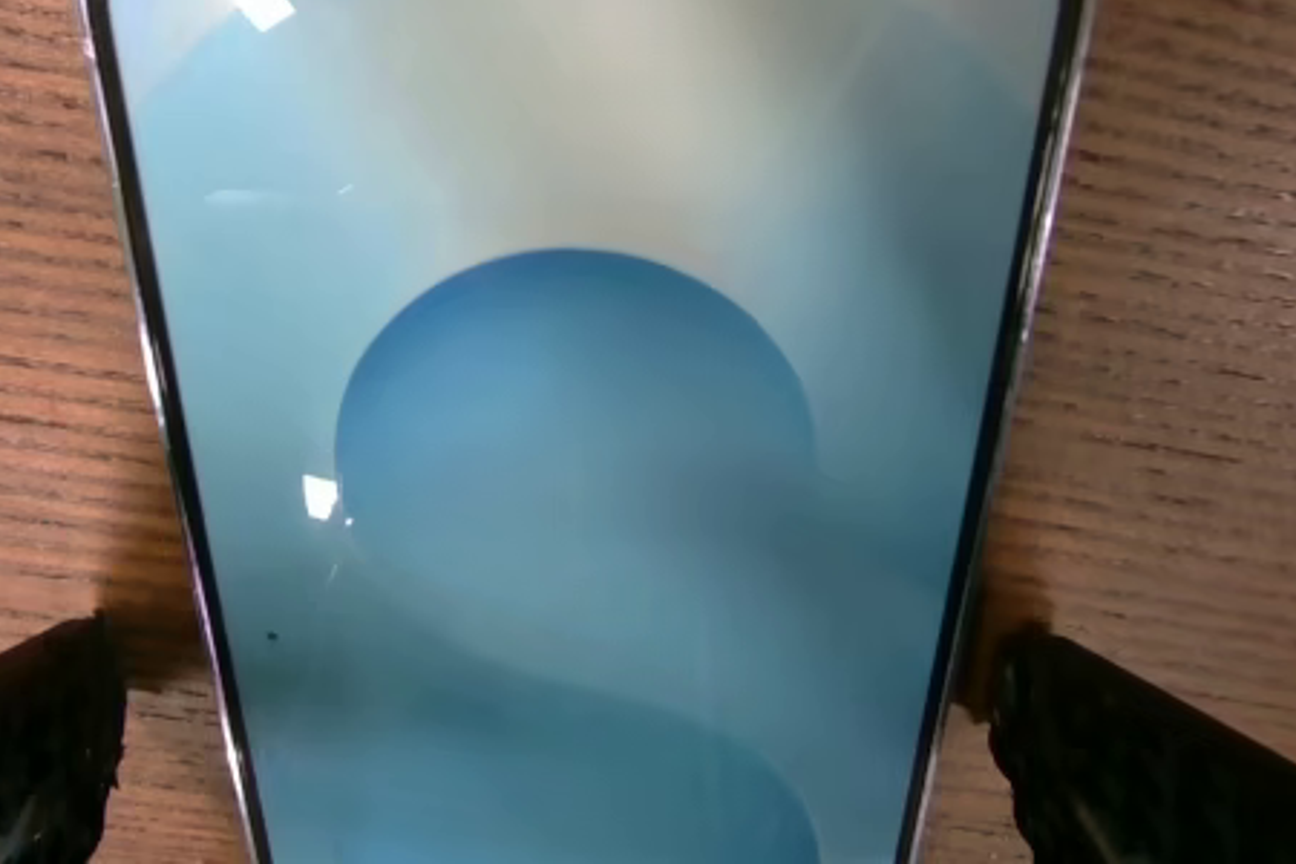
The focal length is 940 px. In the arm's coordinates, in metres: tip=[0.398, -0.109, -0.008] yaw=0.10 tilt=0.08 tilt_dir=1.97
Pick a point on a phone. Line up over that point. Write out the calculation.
Phone: at (588, 139)
Going straight down, the gripper lands at: (565, 678)
Gap right in the image: about 0.002 m
Gap up in the image: about 0.055 m
Image right, in the arm's axes = (cos(yaw), sin(yaw)) = (cos(0.10), sin(0.10)) = (0.995, 0.100)
Image up, in the arm's axes = (-sin(yaw), cos(yaw)) = (-0.100, 0.995)
Move = gap right * image right + gap up * image up = 0.002 * (0.995, 0.100) + 0.055 * (-0.100, 0.995) = (-0.004, 0.055) m
Target = tip + move = (0.398, -0.109) + (-0.004, 0.055) = (0.394, -0.054) m
Length of the move = sqrt((-0.004)^2 + 0.055^2) = 0.055 m
Lined up already (within 0.02 m)? 0.055 >= 0.02, so no
